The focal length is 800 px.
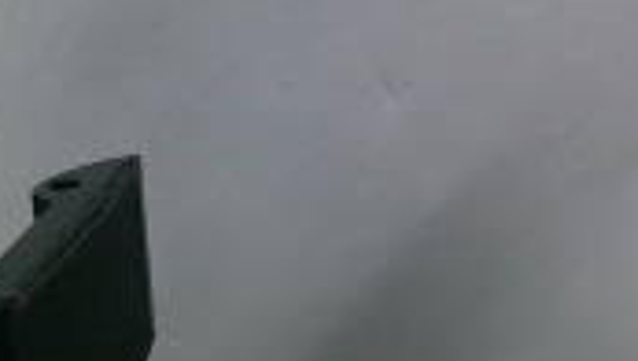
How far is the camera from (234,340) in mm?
147

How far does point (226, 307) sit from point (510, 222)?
2.08 inches

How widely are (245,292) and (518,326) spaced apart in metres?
0.05

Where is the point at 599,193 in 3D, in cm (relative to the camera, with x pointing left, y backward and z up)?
(-4.8, -13.6, -0.2)

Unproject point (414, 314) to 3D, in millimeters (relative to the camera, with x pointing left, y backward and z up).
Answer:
(-17, -143, -24)

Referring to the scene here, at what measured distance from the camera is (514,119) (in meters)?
0.14

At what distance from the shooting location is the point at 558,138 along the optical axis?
13.5 cm

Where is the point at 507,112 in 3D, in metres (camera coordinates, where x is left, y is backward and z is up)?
(-0.032, -0.135, 0.012)

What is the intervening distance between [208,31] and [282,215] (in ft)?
0.11

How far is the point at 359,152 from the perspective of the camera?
13.8 centimetres

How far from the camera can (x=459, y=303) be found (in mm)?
142

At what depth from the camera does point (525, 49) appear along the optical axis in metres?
0.13

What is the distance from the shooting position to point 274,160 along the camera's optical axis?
0.458 ft

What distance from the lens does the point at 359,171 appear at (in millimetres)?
139

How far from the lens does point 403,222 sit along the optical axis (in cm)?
14.0

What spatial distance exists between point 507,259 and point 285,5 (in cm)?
5.8
